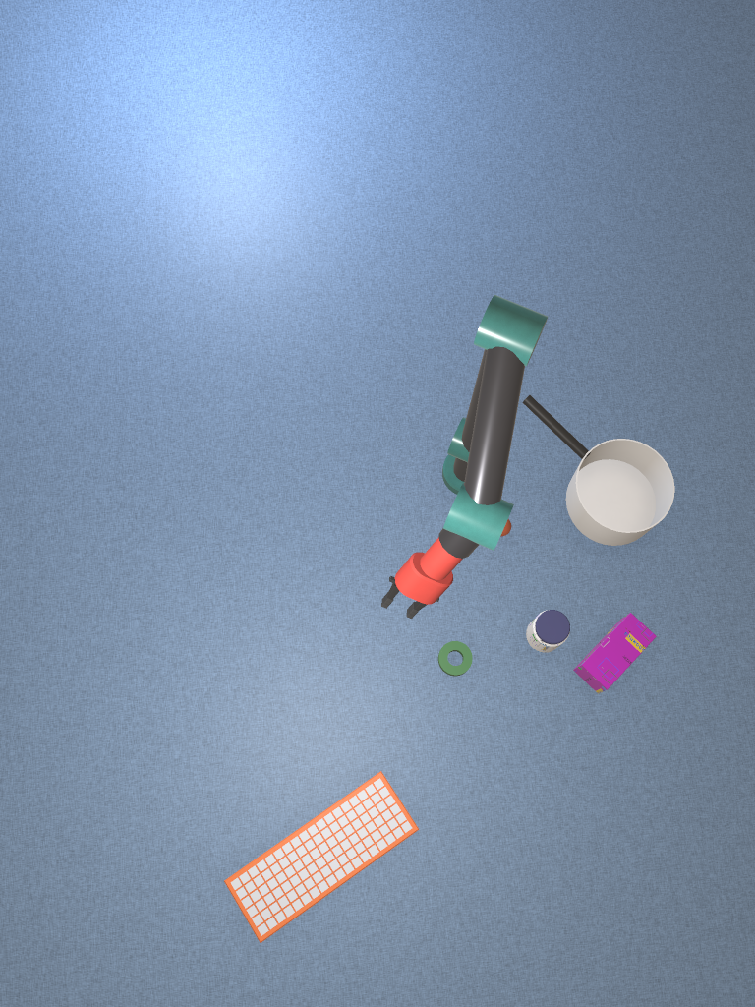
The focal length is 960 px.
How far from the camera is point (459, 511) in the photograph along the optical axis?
144.7 centimetres

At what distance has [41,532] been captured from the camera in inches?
79.01

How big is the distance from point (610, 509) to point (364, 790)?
2.534 feet

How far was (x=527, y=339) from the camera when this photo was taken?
4.524 feet

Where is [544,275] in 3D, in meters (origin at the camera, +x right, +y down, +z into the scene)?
(0.382, -0.522, 2.195)

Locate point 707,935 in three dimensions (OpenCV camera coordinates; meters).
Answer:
(0.619, 0.811, 1.795)

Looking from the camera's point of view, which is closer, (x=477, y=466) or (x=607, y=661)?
(x=477, y=466)

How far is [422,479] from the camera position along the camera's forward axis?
204.9 centimetres

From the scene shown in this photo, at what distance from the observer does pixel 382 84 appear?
2343 mm

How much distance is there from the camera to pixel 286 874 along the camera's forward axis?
5.921ft

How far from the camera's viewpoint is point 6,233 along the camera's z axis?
221.2 centimetres

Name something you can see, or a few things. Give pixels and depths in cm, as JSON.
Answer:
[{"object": "box", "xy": [614, 653], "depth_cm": 186.4}, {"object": "jar", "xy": [548, 630], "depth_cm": 184.8}]

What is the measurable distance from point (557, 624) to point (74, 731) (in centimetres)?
97.4

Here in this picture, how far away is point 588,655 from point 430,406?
0.629 meters

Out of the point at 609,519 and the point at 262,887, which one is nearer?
the point at 262,887

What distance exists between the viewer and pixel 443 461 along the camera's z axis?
2.062 m

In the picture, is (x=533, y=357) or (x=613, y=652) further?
(x=533, y=357)

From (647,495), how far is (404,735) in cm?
72.2
